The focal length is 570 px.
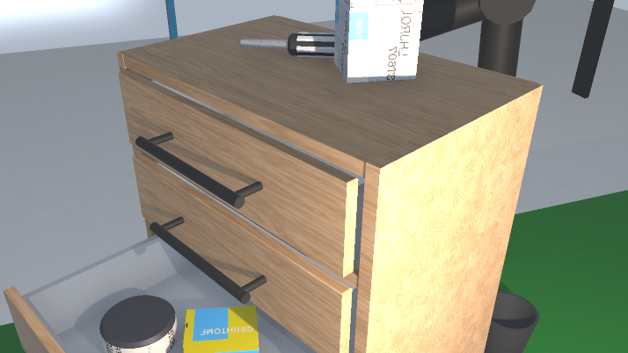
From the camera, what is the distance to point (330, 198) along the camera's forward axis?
0.424m

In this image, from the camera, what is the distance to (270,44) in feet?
1.978

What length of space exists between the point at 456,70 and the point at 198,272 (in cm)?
42.6

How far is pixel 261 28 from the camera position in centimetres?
70.8

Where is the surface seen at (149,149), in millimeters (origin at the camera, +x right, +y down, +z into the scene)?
(-157, -26, 540)

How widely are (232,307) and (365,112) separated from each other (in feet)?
1.025

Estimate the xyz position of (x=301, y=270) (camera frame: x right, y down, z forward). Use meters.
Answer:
(-0.011, 0.080, 0.486)

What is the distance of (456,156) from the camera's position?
1.526 feet

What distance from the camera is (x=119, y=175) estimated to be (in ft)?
8.989

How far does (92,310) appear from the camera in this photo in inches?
27.05

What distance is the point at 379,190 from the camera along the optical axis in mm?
402

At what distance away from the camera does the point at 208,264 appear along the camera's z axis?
21.46 inches

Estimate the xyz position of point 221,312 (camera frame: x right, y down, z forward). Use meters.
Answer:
(-0.108, 0.158, 0.660)

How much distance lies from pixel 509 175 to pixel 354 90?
0.563 ft

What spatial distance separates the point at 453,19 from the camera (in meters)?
0.830
